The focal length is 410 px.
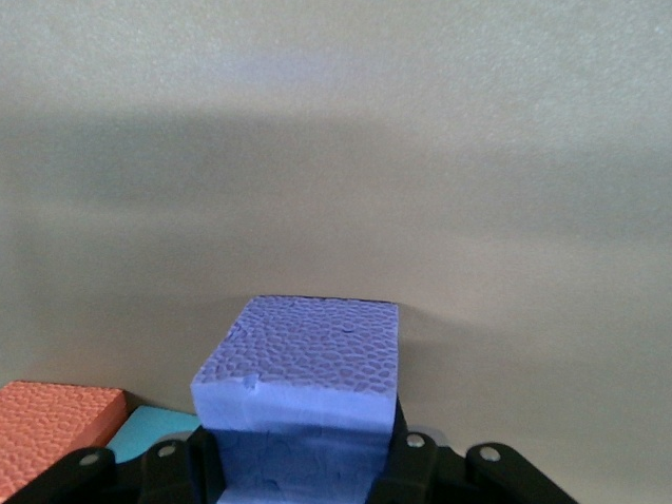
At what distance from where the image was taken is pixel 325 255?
0.159 m

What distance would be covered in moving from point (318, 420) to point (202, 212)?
93 mm

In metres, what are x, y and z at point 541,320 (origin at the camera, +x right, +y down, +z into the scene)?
(0.080, 0.027, 0.157)

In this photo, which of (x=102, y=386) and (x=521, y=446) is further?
(x=102, y=386)

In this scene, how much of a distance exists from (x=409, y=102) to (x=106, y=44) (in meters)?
0.109

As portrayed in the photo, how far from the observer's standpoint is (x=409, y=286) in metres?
0.159

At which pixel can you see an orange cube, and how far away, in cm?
[46,426], 17.5 cm

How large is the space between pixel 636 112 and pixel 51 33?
0.202m

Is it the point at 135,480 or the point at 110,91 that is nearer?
the point at 135,480

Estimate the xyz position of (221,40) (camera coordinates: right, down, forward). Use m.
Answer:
(-0.039, -0.072, 0.139)

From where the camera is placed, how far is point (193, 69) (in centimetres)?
14.3

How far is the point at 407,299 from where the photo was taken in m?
0.161

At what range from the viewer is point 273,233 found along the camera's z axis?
159 millimetres

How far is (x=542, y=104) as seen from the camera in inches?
5.22

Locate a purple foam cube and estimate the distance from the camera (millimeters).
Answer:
[300, 384], 106 millimeters

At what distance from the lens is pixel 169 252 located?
0.552 ft

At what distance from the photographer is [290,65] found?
138 millimetres

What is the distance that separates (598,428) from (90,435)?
218mm
